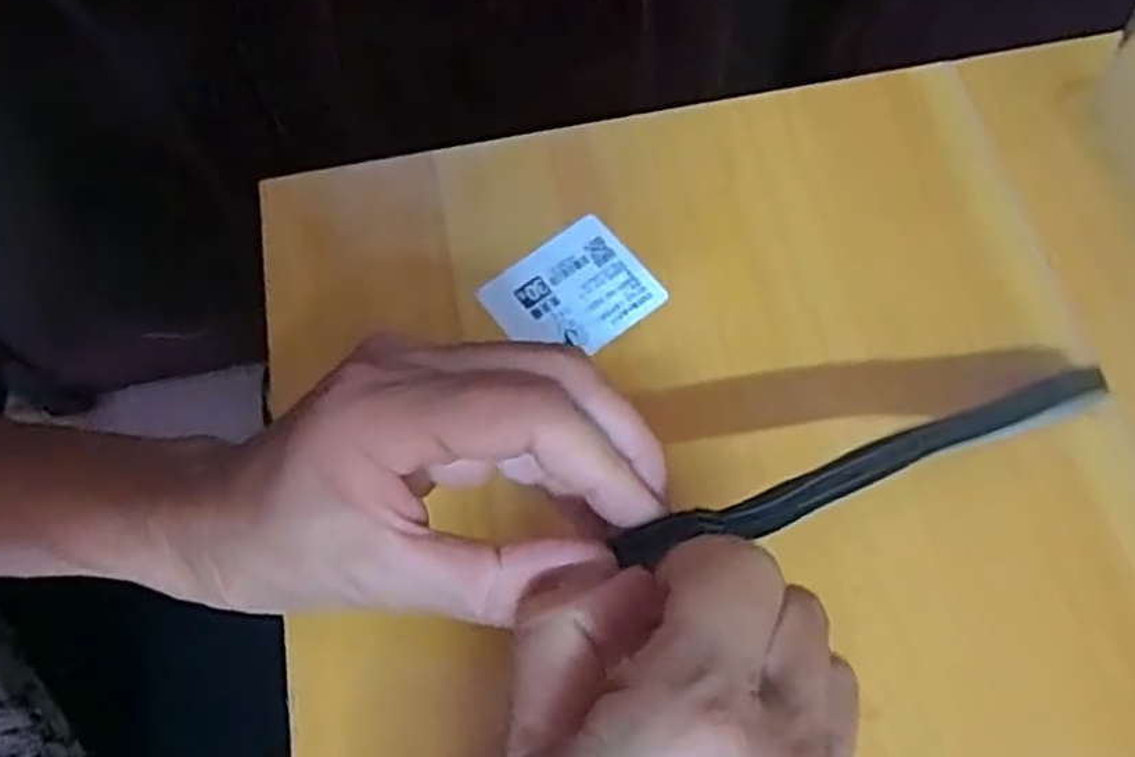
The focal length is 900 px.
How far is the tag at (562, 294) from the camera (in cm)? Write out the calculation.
Endpoints: (508, 338), (632, 253)
Physical size ~ 5.9 cm
Size in pixels = sqrt((632 - 508)**2 + (338 - 253)**2) = 150 px
Distance from the camera = focal length * physical size / size in pixels = 900 * 5.9 / 150 = 35.4 cm
